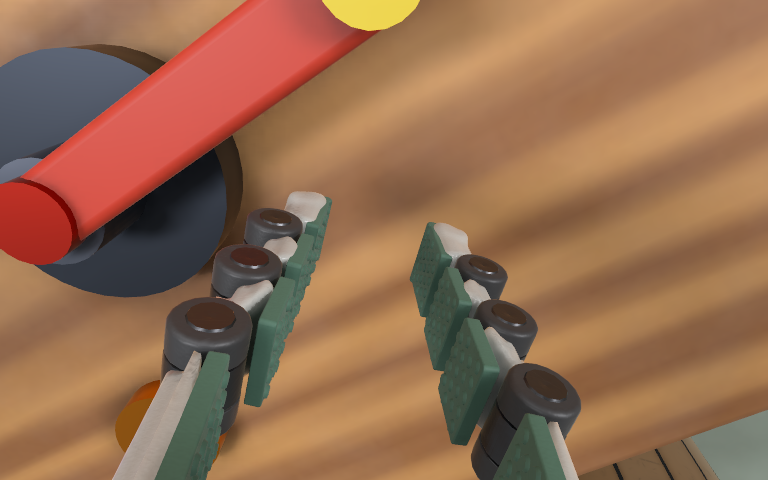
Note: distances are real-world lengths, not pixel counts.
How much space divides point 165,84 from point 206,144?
0.063 ft

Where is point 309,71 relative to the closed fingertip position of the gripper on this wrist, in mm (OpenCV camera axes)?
(-17, -55, -11)

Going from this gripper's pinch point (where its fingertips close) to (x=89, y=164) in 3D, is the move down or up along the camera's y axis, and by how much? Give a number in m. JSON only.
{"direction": "up", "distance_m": 0.031}

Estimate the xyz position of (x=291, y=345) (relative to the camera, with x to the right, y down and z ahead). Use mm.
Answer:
(-46, 52, 248)

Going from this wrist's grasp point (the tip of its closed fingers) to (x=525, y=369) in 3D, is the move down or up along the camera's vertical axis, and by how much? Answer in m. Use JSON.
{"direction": "down", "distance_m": 0.018}

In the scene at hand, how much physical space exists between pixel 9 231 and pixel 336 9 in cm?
12.5

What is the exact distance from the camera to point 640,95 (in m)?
0.19

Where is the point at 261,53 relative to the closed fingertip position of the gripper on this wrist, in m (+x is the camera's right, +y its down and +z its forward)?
(-0.030, -0.059, -0.013)

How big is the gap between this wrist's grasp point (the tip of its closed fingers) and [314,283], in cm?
9.0

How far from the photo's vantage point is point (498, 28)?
18.6 cm

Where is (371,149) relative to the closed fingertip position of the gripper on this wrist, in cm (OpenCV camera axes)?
(-0.2, -4.5, 5.7)

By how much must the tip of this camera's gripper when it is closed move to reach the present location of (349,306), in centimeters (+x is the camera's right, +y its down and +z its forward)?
(-1.3, 2.4, 8.9)

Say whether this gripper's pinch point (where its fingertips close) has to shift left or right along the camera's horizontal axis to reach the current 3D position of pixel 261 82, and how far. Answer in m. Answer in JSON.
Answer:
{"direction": "left", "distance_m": 0.031}

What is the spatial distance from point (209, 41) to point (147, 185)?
1.91 inches

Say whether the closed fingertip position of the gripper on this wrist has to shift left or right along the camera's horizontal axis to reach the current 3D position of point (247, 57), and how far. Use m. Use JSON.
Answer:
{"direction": "left", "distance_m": 0.034}

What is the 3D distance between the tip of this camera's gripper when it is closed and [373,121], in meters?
0.08

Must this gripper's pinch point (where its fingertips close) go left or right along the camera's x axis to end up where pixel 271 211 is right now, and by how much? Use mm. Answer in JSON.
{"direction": "left", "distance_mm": 27}

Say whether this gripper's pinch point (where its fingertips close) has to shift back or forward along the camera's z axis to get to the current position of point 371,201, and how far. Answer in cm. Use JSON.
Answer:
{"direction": "forward", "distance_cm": 6.6}

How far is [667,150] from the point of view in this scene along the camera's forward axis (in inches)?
7.98

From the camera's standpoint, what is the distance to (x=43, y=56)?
175 mm
